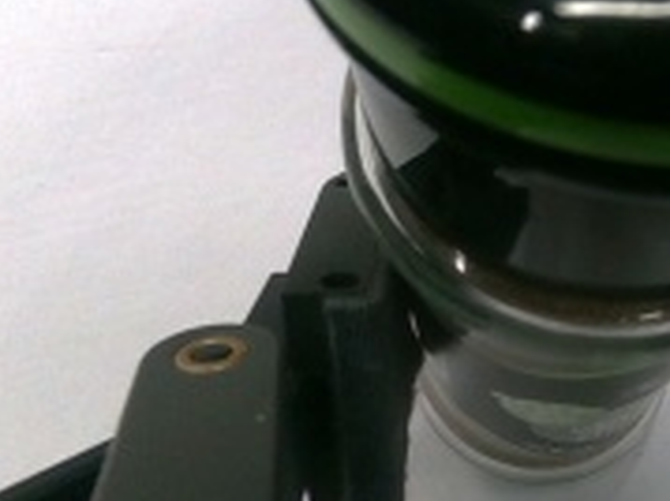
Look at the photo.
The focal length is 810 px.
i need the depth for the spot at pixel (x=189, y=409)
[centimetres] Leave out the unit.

6.5

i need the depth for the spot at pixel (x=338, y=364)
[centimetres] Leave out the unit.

7.3

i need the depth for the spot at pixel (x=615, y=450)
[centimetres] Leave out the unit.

12.2

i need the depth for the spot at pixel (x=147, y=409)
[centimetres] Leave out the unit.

6.5

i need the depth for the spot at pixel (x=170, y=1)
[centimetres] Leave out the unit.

17.5

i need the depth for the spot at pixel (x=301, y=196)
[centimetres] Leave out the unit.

15.3

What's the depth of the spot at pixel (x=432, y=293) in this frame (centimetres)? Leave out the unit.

6.1

